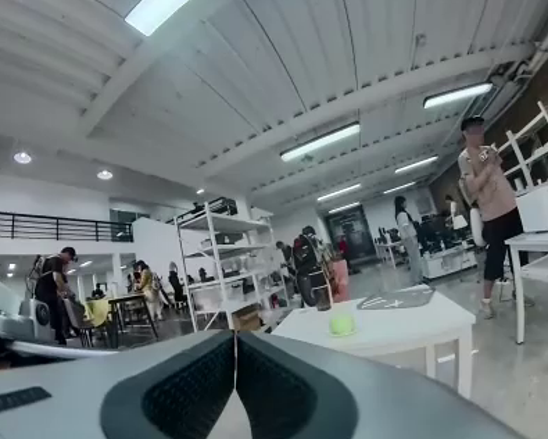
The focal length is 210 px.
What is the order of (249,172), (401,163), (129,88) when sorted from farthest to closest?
(401,163) > (249,172) > (129,88)

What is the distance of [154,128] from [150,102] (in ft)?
1.47

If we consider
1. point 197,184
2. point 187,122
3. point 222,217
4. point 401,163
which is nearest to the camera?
point 187,122

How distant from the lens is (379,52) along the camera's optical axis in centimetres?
196.7

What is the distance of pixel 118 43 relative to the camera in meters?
1.10

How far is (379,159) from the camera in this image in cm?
514.0

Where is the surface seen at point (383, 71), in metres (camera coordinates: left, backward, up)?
(-1.461, -2.285, 1.867)

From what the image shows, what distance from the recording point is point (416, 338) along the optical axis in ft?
2.00

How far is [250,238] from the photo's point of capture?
453.3cm

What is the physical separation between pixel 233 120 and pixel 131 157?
1447 millimetres

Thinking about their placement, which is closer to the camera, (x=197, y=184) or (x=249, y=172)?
(x=197, y=184)

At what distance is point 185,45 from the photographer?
1401 mm

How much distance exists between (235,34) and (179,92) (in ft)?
2.74

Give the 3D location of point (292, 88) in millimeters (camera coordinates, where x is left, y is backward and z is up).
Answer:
(-256, -2312, 1567)

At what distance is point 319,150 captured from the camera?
13.461ft

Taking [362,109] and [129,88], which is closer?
[129,88]

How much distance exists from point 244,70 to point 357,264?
5891 mm

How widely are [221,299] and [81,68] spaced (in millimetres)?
2907

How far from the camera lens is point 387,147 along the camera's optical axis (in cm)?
438.8

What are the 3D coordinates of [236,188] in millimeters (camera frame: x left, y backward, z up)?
(842, -4688, 718)

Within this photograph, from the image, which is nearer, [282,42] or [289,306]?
[282,42]

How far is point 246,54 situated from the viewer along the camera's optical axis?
171.0 centimetres

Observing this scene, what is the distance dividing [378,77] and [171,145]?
296.5cm
